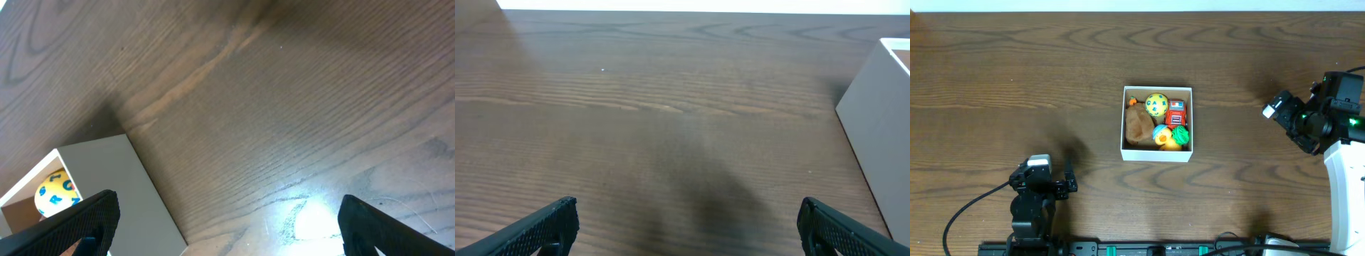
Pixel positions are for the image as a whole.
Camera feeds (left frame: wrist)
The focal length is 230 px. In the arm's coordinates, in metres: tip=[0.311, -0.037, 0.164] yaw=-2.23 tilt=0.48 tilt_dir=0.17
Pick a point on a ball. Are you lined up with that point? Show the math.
Ball: pixel (53, 192)
Where the gripper would land: (283, 141)
Offset right in the image ≈ -0.269 m
Offset up in the image ≈ -0.068 m
Image right, in the arm's axes = (cos(yaw), sin(yaw)) = (cos(-2.23), sin(-2.23)) = (-0.612, -0.790)
Image up, in the arm's axes = (-sin(yaw), cos(yaw)) = (0.790, -0.612)
Move = offset right × image right + offset up × image up = -0.269 × (-0.612, -0.790) + (-0.068) × (0.790, -0.612) = (0.111, 0.254) m
New position = tip + move = (0.311, -0.037) + (0.111, 0.254) = (0.422, 0.217) m
Distance to move = √(0.111² + 0.254²) = 0.277 m
Lined up (within 0.02 m)? 0.277 ≥ 0.02, so no
